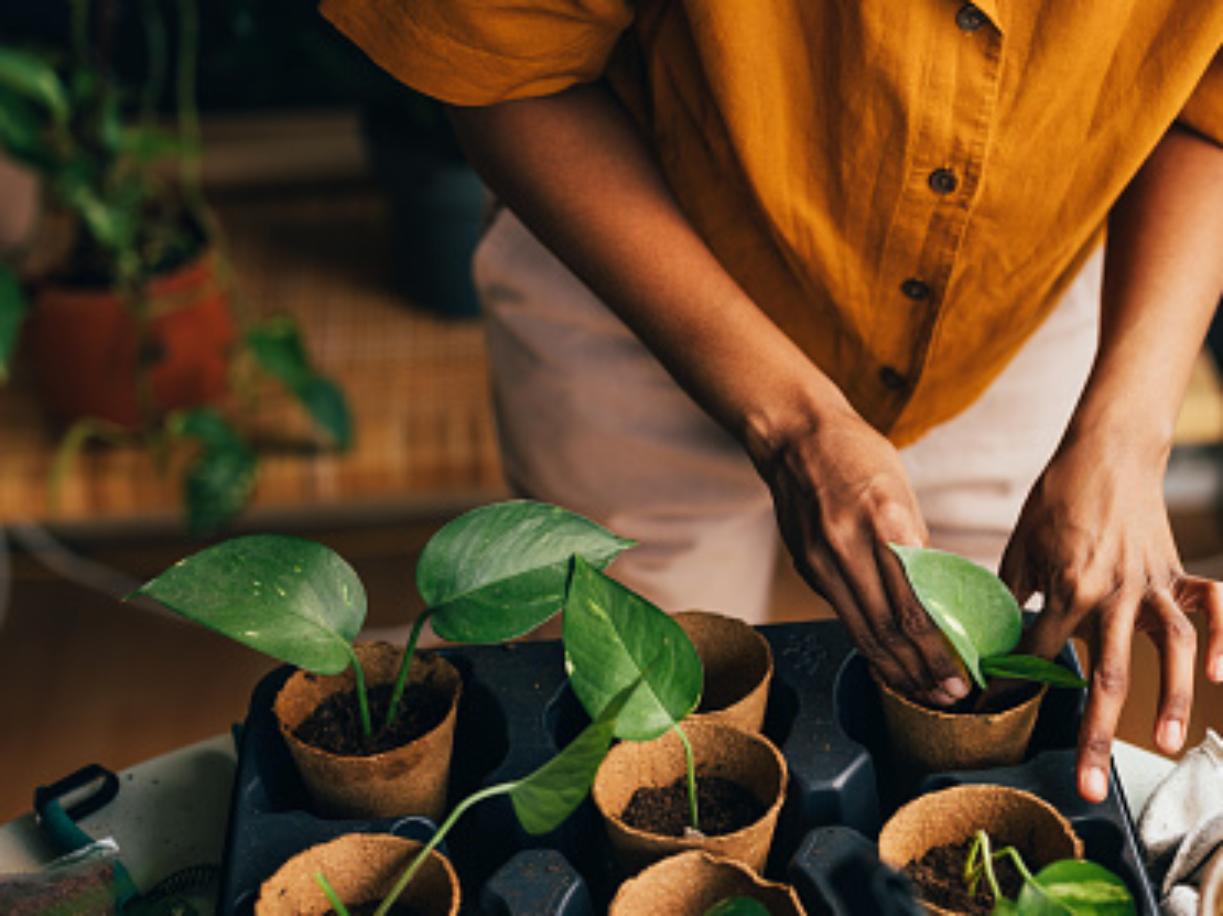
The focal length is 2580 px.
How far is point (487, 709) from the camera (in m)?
1.142
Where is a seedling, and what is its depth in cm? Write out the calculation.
Pixel: (328, 596)
Edge pixels: (130, 596), (626, 543)
Size in the image = sqrt((626 - 130)^2 + (596 - 543)^2) = 499 px
True size ≈ 20.4 cm
Distance = focal length * true size / size in the image = 2580 * 20.4 / 499 = 105.5 cm
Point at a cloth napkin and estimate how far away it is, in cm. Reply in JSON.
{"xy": [1198, 838], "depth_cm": 111.4}
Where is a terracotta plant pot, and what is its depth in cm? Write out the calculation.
Pixel: (117, 338)
Edge pixels: (21, 368), (236, 329)
Size in the image = sqrt((236 - 21)^2 + (368 - 329)^2) = 219 px
True size ≈ 16.1 cm
Distance = focal length * true size / size in the image = 2580 * 16.1 / 219 = 189.7 cm
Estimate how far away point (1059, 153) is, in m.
1.219
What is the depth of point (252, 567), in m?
1.049
